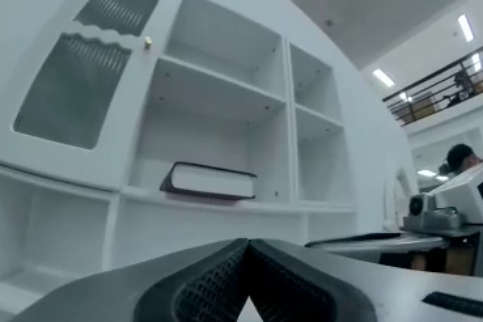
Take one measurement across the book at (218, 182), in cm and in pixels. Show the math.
True size ≈ 16.5 cm
Opposite edges: (166, 176), (255, 187)
Apparent size = sqrt((255 - 166)^2 + (187 - 176)^2) = 90 px
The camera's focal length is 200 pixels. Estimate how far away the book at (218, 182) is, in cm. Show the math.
Distance = focal length * true size / apparent size = 200 * 16.5 / 90 = 36.7 cm
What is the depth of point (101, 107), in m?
0.338
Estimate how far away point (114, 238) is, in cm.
29.6
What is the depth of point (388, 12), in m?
3.150
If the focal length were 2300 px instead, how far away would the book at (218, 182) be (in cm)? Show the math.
Distance = focal length * true size / apparent size = 2300 * 16.5 / 90 = 421.7 cm
